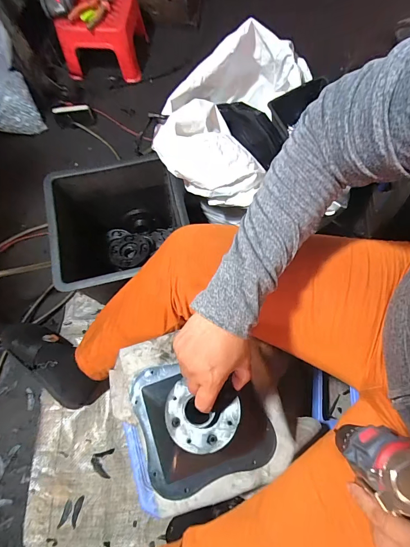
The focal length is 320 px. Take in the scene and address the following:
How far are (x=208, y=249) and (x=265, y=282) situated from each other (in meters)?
0.129

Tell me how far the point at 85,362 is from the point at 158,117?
1.638 ft

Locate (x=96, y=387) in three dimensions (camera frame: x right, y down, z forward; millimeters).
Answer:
(-240, 257, 705)

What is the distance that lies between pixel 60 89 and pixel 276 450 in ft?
3.862

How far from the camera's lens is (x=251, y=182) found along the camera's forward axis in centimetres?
63.4

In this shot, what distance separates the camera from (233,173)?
0.609 meters

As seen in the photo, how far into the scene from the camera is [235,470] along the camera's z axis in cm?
43.1

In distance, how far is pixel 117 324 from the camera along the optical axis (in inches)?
21.71

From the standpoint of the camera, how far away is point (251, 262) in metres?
0.335

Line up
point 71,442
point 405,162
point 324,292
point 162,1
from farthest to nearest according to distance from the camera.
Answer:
point 162,1 > point 71,442 > point 324,292 > point 405,162

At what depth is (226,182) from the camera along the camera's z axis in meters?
0.609

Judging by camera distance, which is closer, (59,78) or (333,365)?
(333,365)

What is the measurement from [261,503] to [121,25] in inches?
47.92

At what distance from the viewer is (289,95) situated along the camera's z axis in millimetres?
665

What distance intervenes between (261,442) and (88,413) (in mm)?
434

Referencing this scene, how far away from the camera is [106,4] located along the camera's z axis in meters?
1.060

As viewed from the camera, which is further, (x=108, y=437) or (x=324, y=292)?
(x=108, y=437)

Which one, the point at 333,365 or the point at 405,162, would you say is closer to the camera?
the point at 405,162

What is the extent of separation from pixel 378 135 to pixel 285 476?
14.76 inches

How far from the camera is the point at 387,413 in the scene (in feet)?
1.219

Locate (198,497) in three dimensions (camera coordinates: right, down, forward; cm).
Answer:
(-0.8, 31.4, 42.2)

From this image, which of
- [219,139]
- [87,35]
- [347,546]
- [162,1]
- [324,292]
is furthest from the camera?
[162,1]

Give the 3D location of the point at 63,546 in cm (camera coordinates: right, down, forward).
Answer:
(-27.5, 53.5, 59.9)
